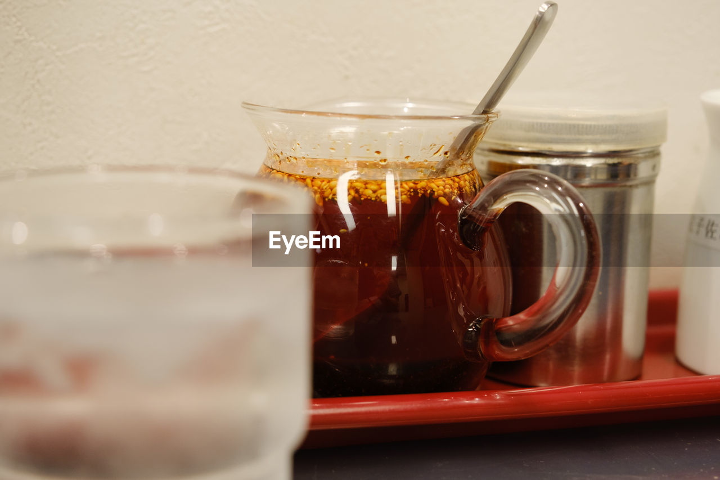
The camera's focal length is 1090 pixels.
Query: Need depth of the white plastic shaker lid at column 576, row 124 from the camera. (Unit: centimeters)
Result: 37.4 cm.
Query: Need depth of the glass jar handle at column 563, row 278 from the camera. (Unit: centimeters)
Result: 32.5 cm.
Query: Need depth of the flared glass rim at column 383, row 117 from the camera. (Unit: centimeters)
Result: 32.5 cm.
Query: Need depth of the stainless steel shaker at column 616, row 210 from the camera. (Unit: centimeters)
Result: 38.6 cm.
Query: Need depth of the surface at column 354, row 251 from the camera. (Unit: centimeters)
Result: 32.6 cm.
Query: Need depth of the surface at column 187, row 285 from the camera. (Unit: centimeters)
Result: 23.4 cm.
